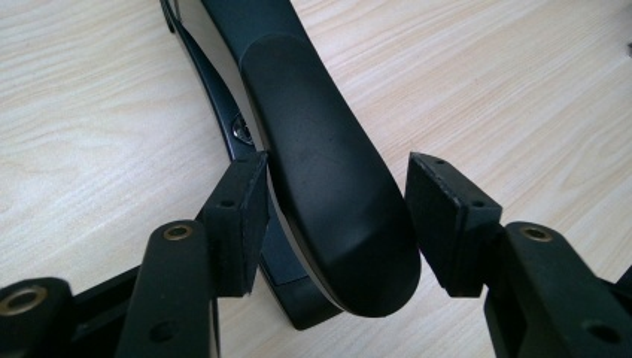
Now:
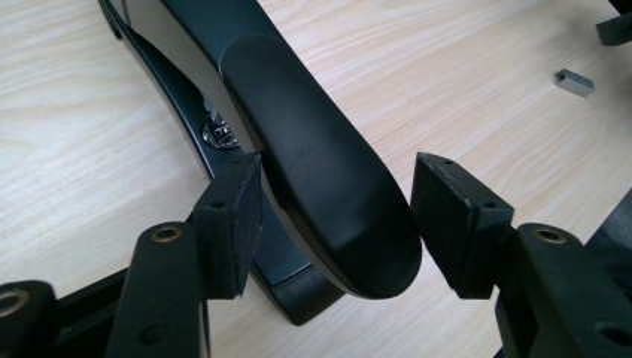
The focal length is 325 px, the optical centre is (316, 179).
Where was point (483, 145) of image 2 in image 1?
[554, 121]
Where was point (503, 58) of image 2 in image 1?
[570, 32]
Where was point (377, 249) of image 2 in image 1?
moved
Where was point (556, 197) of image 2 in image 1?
out of view
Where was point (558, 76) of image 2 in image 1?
[630, 47]
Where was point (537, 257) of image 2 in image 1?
on the gripper
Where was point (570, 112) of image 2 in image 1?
out of view
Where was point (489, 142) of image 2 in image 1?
[560, 118]
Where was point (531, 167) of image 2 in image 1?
[606, 142]
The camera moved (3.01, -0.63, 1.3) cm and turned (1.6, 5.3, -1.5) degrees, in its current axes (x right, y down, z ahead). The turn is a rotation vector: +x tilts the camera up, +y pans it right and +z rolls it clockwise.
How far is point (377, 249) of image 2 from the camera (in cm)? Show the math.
Match in image 1: it moved, so can't triangulate
Depth by eye ≈ 9.4 cm
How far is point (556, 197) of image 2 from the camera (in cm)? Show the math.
Match in image 1: out of view, so can't triangulate
Depth by eye ≈ 25.2 cm
